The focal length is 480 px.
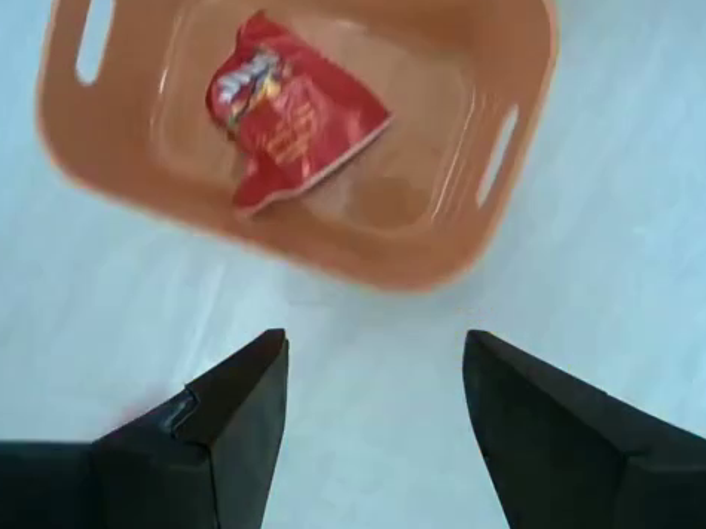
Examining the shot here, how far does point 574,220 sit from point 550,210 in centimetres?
1.0

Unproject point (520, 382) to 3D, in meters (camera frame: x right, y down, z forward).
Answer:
(0.027, 0.019, 0.080)

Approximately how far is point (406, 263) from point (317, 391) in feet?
0.27

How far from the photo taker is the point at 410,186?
7.96 inches

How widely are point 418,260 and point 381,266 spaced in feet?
0.05

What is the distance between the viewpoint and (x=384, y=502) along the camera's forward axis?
0.729 feet

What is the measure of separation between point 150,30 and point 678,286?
23.6cm

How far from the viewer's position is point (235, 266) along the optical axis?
8.47 inches

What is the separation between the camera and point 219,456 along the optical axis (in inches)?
2.37

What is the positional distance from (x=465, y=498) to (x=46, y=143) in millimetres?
221

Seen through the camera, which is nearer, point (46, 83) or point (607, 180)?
point (46, 83)

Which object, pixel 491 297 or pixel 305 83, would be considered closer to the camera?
pixel 305 83

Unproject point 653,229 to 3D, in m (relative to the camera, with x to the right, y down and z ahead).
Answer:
(0.121, -0.014, 0.203)

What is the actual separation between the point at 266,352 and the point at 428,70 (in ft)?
0.49

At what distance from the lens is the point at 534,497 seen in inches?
3.00

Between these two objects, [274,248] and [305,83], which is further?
[305,83]

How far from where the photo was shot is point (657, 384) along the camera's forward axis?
0.686 feet

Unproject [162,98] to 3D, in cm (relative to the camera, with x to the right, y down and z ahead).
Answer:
(-8.2, -7.1, 20.0)

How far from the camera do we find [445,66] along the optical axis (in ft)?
0.64

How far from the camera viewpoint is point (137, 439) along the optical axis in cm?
5.8

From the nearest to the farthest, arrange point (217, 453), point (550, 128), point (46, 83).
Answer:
point (217, 453), point (46, 83), point (550, 128)

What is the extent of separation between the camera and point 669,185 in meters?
0.20

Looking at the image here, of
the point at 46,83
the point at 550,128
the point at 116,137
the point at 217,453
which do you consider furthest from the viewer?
the point at 550,128
